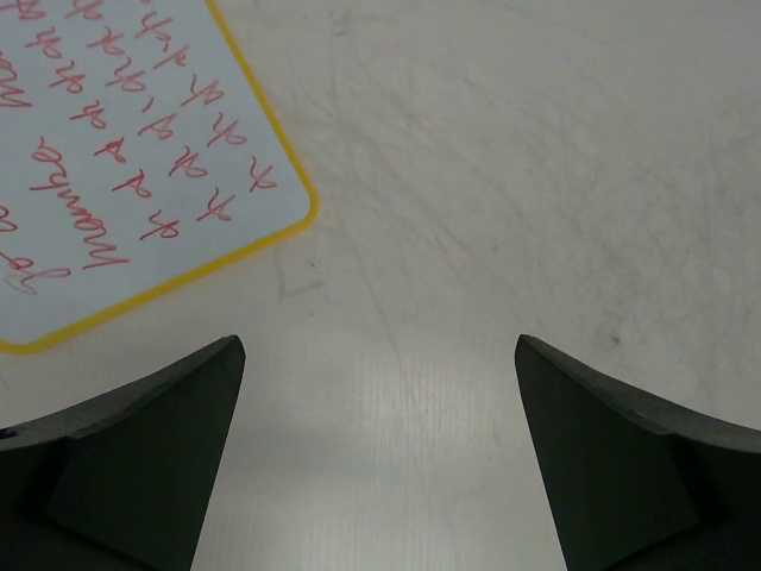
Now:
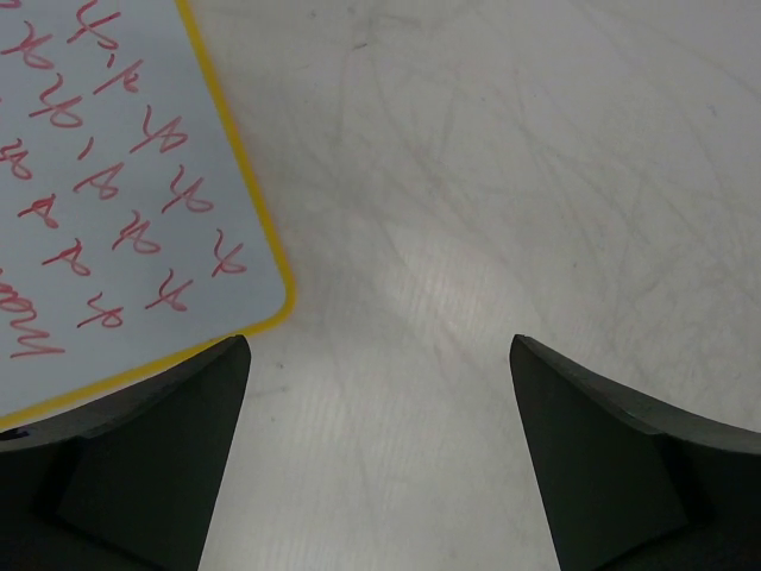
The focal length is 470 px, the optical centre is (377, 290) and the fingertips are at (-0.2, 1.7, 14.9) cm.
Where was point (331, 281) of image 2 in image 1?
[345, 192]
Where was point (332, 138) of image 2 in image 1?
[329, 92]
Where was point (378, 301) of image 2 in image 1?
[384, 206]
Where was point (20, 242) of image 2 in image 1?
[95, 174]
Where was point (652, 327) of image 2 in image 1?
[605, 215]
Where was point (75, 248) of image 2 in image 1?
[139, 176]
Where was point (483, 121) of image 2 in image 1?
[436, 76]
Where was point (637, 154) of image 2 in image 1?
[552, 91]
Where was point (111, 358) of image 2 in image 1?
[169, 265]
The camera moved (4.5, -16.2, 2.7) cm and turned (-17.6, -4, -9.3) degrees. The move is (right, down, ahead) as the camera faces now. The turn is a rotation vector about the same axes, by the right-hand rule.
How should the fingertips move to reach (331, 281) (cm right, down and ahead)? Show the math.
Match in image 1: (345, 192)
Lens distortion: small
Without the rotation = (345, 192) rotated by (17.6, 4, 9.3) degrees = (407, 24)
Disparity in y = 24 - 281 = -257 px
Pixels from centre = 24 - 290 = -266 px
Depth = (focal length · move down - pixels from centre · move ahead) / disparity = (470 · (-16.2) - (-266) · 2.7) / (-257) = (-7614 - (-718.2)) / (-257) = -6895.8 / (-257) = 26.8 cm
Right of the camera = (x - centre x) · depth / focal length = (331 - 377) · 26.8 / 470 = -2.6 cm
Down from the camera = (y - centre y) · depth / focal length = (281 - 290) · 26.8 / 470 = -0.5 cm
Offset = (right, down, depth) - fingertips = (-2.6, -0.5, 26.8) - (-0.2, 1.7, 14.9) = (-2.4, -2.2, 11.9) cm
Would closing now pinch that exact spot? no
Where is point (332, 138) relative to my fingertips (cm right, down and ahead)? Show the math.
Match in image 1: (329, 92)
Lens distortion: small
Without the rotation = (329, 92) rotated by (17.6, 4, 9.3) degrees = (408, -113)
Disparity in y = -113 - 138 = -251 px
Pixels from centre = -113 - 290 = -403 px
Depth = (focal length · move down - pixels from centre · move ahead) / disparity = (470 · (-16.2) - (-403) · 2.7) / (-251) = (-7614 - (-1088.1)) / (-251) = -6525.9 / (-251) = 26.0 cm
Right of the camera = (x - centre x) · depth / focal length = (332 - 377) · 26.0 / 470 = -2.5 cm
Down from the camera = (y - centre y) · depth / focal length = (138 - 290) · 26.0 / 470 = -8.4 cm
Offset = (right, down, depth) - fingertips = (-2.5, -8.4, 26.0) - (-0.2, 1.7, 14.9) = (-2.3, -10.1, 11.1) cm
Would closing now pinch that exact spot? no
